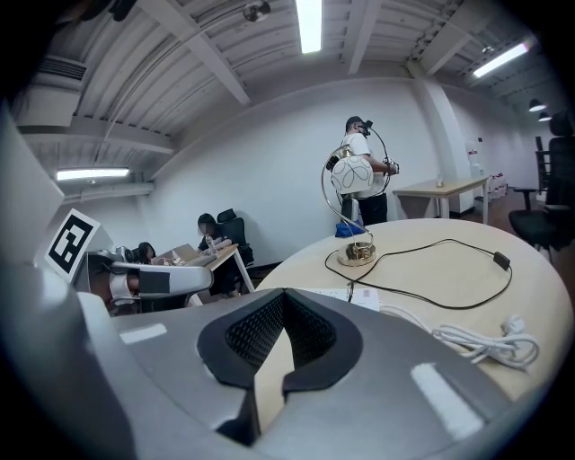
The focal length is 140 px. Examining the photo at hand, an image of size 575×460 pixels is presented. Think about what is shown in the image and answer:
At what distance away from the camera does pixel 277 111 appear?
1.50 m

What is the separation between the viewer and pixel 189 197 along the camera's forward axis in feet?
6.49

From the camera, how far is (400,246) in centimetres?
41.7

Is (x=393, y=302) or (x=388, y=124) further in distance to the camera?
(x=388, y=124)

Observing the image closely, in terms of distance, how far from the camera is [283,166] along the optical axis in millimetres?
1682

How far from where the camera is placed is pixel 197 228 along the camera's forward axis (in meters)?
2.08

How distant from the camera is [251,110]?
60.16 inches

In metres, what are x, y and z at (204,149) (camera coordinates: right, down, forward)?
(-1.303, -1.202, 1.752)

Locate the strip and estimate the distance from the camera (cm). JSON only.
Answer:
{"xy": [363, 296], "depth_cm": 25.5}

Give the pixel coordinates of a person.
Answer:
[358,144]

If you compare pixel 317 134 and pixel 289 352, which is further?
pixel 317 134

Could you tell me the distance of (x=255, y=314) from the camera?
73 mm

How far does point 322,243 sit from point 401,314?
522 millimetres

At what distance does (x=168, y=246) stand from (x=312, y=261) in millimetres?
3119

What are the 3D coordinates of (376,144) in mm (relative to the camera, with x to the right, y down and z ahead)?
(1125, -1048, 1386)

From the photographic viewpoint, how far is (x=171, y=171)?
6.286 ft

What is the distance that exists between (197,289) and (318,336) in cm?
11.7

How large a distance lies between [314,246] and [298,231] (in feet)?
3.83

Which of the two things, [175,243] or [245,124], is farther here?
[175,243]
